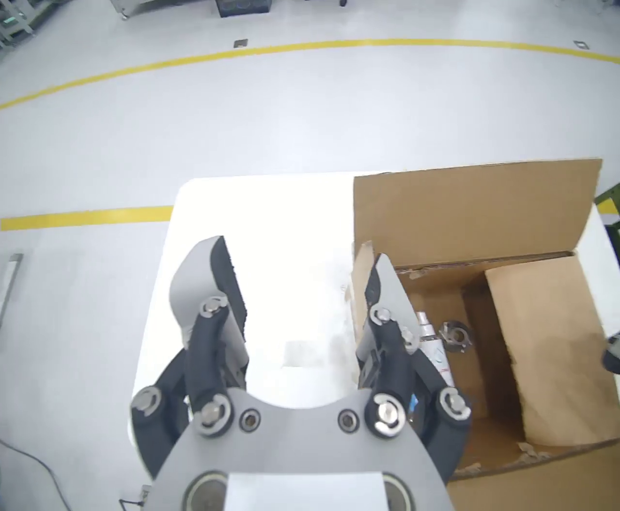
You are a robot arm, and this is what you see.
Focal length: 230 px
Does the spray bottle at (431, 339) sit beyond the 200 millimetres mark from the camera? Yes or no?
yes

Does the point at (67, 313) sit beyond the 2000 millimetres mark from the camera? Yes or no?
no

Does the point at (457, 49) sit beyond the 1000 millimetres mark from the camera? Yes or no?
yes

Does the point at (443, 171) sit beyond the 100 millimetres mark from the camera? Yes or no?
yes

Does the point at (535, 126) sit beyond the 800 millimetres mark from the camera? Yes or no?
yes

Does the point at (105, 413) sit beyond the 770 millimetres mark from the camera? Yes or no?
yes

